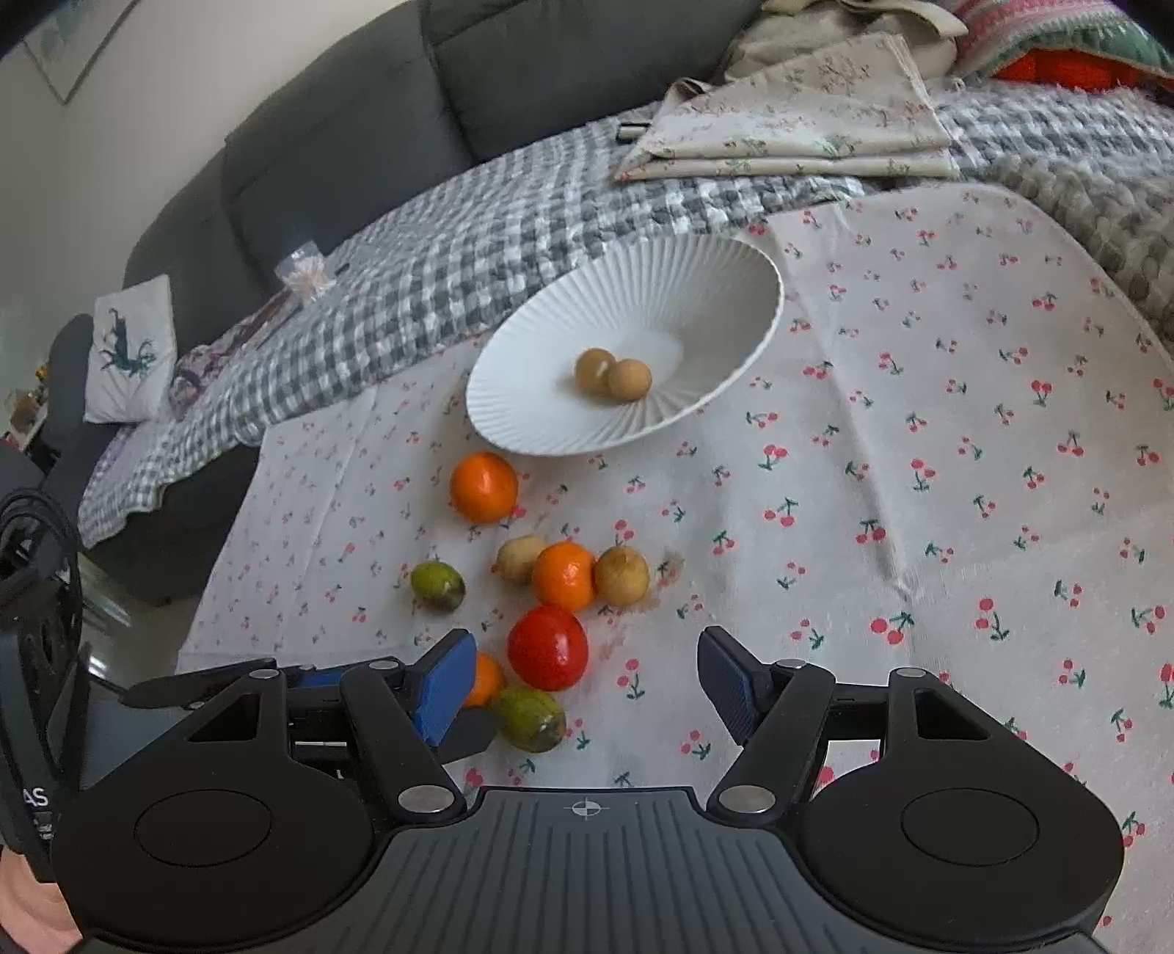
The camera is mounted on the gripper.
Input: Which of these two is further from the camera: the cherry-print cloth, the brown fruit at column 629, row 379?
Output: the brown fruit
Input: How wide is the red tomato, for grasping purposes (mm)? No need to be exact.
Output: roughly 37 mm
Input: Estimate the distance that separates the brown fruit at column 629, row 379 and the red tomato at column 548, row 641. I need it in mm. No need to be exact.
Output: roughly 167 mm
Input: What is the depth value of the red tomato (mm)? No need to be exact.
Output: roughly 232 mm
